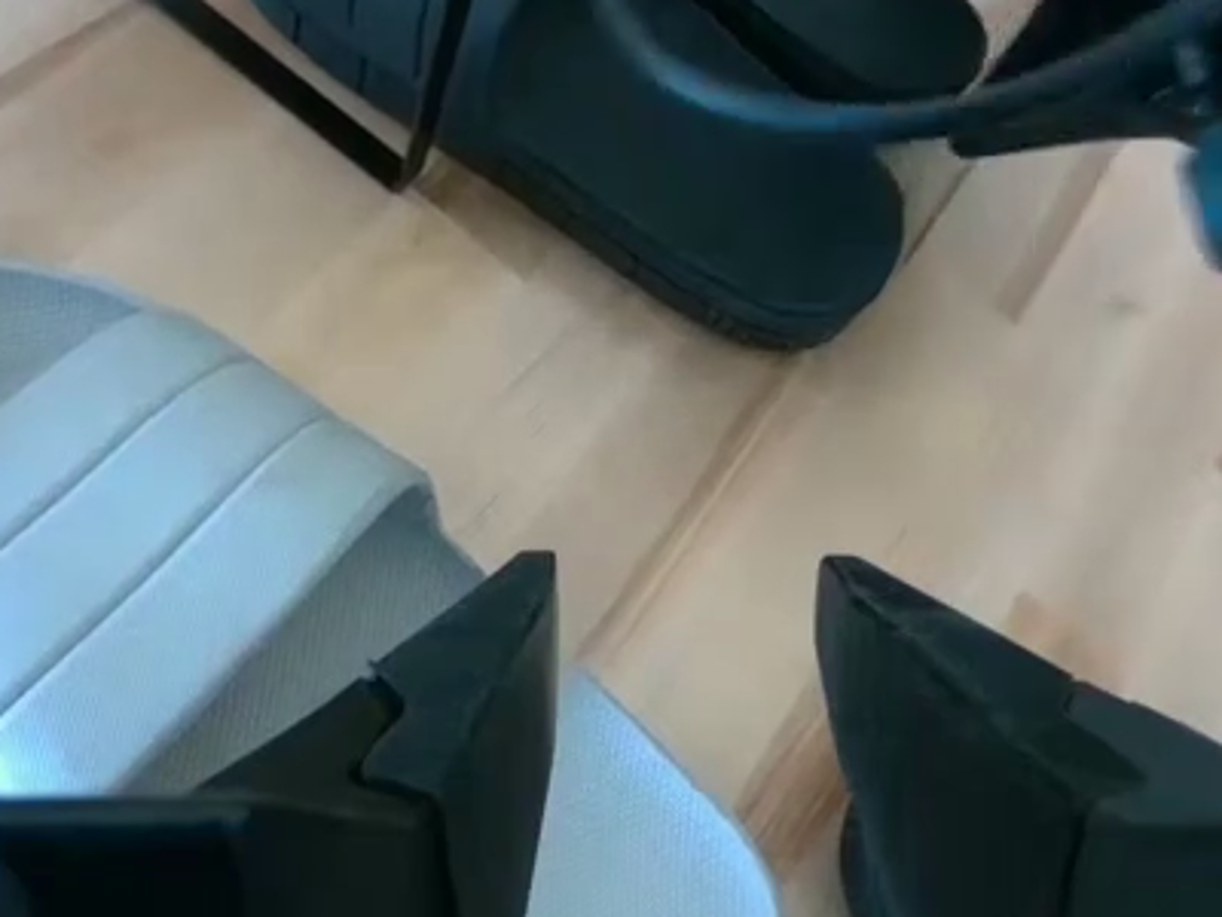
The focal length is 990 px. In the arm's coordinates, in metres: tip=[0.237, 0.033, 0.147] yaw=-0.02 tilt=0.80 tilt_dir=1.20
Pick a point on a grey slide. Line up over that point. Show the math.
Grey slide: pixel (77, 567)
Going straight down, the gripper lands at: (437, 728)
Error right in the picture ≈ -0.078 m
Error up in the picture ≈ 0.021 m
Picture right, in the arm's axes = (cos(yaw), sin(yaw)) = (cos(-0.02), sin(-0.02)) = (1.000, -0.020)
Picture up, in the arm's axes = (-sin(yaw), cos(yaw)) = (0.020, 1.000)
Move = error right × picture right + error up × picture up = -0.078 × (1.000, -0.020) + 0.021 × (0.020, 1.000) = (-0.078, 0.023) m
Target = tip + move = (0.237, 0.033) + (-0.078, 0.023) = (0.159, 0.056) m
Length of the move = √((-0.078)² + 0.023²) = 0.081 m
Lined up to begin with (within 0.02 m)? 0.081 ≥ 0.02, so no
